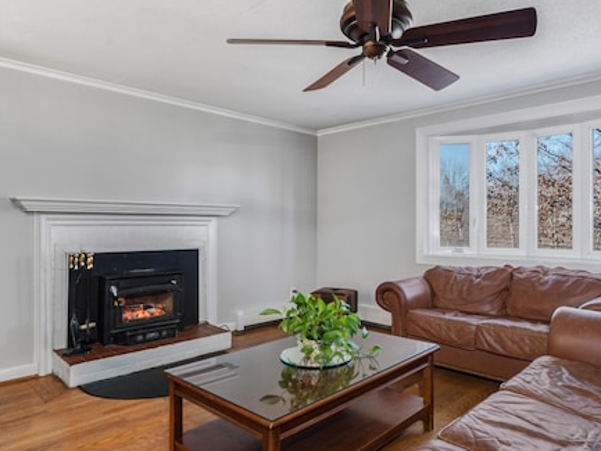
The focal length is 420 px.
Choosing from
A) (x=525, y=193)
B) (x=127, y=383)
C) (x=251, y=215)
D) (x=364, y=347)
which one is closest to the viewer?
(x=364, y=347)

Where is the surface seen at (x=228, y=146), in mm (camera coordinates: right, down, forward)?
(-769, -860, 4668)

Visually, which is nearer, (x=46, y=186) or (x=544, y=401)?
(x=544, y=401)

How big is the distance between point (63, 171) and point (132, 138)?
656 mm

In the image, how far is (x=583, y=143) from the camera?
3501mm

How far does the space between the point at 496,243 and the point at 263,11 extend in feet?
10.0

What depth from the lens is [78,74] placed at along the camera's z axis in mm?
3637

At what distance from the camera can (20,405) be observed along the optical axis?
2.91 m

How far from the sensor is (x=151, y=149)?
4131 millimetres

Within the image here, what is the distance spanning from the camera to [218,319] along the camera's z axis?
179 inches

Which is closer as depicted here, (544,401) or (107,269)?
(544,401)

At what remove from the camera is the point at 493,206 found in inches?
161

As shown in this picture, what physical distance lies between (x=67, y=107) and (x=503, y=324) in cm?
389

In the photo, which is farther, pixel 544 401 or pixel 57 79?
pixel 57 79

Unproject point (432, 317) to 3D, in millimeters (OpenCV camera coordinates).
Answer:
(1082, 749, 3291)

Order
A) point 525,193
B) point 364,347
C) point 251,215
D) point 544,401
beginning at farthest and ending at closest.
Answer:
1. point 251,215
2. point 525,193
3. point 364,347
4. point 544,401

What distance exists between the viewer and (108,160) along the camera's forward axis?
389 centimetres

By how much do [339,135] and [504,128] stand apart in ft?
6.54

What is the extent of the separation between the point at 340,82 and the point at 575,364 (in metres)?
2.73

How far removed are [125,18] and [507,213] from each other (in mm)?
3573

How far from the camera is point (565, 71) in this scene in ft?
10.6

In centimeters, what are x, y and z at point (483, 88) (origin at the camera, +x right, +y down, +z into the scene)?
(167, -125, 367)

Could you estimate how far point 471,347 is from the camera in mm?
3044
